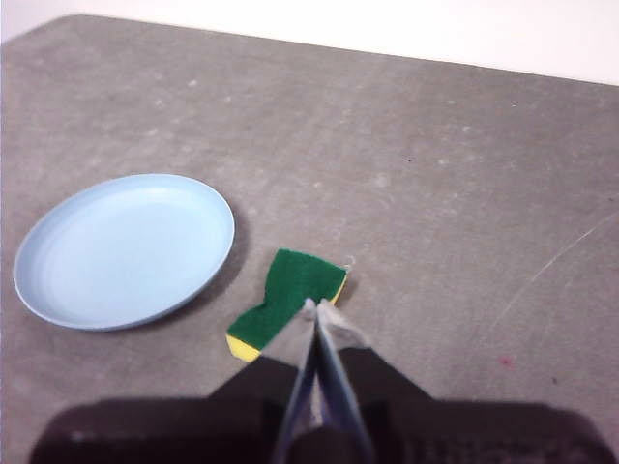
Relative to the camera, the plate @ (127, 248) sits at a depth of 43.5 cm.
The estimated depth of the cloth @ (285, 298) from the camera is 36.0 cm.
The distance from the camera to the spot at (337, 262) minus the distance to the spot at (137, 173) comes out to -10.1 cm.
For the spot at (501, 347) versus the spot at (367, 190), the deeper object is the spot at (367, 190).
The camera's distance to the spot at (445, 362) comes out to 35.4 cm.
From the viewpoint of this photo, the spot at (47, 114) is 62.3 cm away.
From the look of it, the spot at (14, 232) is 46.1 cm from the camera.
